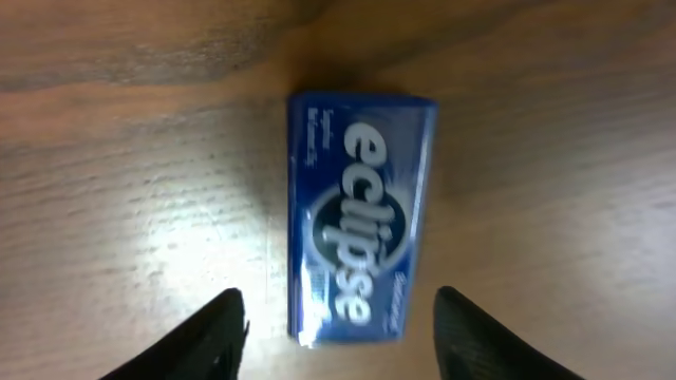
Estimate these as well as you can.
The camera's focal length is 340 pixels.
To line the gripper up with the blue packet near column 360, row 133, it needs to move 0.7 centimetres to the right.
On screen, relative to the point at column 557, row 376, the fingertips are higher.
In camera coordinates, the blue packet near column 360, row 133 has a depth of 9.2 centimetres.
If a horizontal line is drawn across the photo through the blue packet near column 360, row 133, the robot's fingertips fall below it.
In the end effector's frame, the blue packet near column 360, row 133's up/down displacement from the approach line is 4.6 centimetres up.
